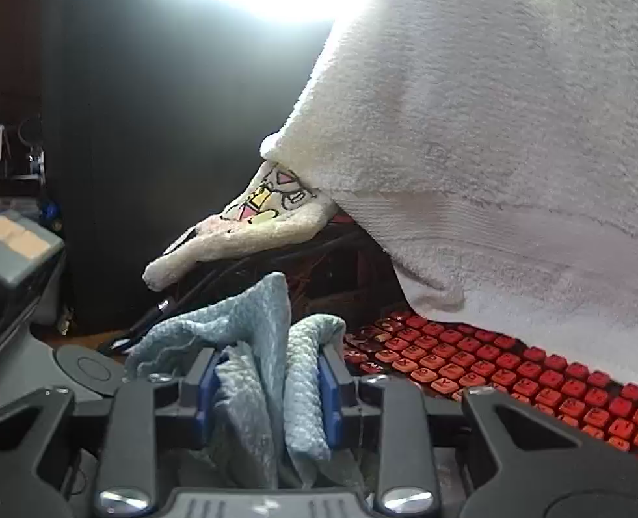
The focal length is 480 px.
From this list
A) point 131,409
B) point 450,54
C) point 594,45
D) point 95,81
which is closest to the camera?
point 131,409

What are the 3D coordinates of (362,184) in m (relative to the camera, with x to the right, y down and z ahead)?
(0.032, -0.053, 0.345)

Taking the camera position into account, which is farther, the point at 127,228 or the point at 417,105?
the point at 127,228

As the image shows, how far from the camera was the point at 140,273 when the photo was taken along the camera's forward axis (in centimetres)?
42.3

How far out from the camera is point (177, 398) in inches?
3.54

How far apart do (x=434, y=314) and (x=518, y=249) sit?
8.0 cm

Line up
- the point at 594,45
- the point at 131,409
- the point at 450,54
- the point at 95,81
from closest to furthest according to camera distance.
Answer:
the point at 131,409
the point at 594,45
the point at 450,54
the point at 95,81

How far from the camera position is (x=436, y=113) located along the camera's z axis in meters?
0.317

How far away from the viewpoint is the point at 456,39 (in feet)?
1.001

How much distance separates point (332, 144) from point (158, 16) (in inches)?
8.59

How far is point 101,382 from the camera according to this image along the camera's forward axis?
0.180 metres

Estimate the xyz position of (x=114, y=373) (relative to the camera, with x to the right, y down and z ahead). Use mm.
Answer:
(-89, 51, 196)

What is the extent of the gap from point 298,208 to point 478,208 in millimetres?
131

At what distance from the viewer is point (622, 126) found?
25.5 centimetres

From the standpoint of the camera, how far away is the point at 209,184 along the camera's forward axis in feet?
1.500

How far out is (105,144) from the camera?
0.399 meters

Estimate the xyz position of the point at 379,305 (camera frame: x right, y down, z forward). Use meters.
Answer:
(0.050, 0.038, 0.396)

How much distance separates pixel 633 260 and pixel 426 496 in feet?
0.956

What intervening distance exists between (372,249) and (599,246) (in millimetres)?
174

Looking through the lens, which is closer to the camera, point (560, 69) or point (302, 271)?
point (560, 69)

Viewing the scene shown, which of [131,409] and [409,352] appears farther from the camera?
[409,352]

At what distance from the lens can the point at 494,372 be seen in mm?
288

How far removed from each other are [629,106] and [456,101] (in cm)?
12.1
